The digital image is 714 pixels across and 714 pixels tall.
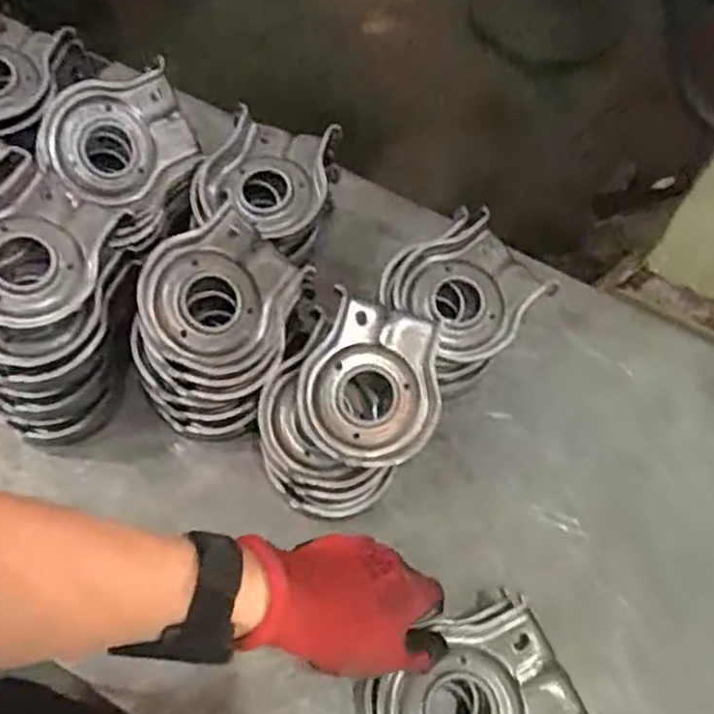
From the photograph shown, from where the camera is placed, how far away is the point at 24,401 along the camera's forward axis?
534 millimetres

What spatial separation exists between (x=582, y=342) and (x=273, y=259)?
11.09 inches

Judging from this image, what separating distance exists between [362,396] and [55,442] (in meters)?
0.247

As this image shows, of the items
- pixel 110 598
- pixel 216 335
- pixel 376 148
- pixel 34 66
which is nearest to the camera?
pixel 110 598

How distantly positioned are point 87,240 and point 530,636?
0.433 m

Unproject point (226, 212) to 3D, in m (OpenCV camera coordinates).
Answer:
(-0.098, -0.108, 0.546)

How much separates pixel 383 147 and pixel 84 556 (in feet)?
3.909

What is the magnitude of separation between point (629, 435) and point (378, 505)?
0.223m

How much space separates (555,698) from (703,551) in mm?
186

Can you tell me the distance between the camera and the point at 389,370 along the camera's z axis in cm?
54.2

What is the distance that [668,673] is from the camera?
0.518 metres

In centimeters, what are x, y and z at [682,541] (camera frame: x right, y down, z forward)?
(25.6, 14.5, 55.7)

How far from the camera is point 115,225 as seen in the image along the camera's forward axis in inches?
21.69

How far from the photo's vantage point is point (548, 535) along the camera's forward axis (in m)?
0.567

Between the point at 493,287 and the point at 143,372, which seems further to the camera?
the point at 493,287

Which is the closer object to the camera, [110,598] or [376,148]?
[110,598]

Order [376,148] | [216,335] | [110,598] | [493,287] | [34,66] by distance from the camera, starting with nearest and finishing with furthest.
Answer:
[110,598]
[216,335]
[493,287]
[34,66]
[376,148]

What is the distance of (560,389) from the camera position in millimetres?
620

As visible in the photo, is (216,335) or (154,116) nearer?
(216,335)

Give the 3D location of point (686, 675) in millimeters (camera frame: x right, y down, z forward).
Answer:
(241, 233, 515)

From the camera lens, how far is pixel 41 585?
1.044 feet

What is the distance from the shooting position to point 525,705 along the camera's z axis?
0.452 m

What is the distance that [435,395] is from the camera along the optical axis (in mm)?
526
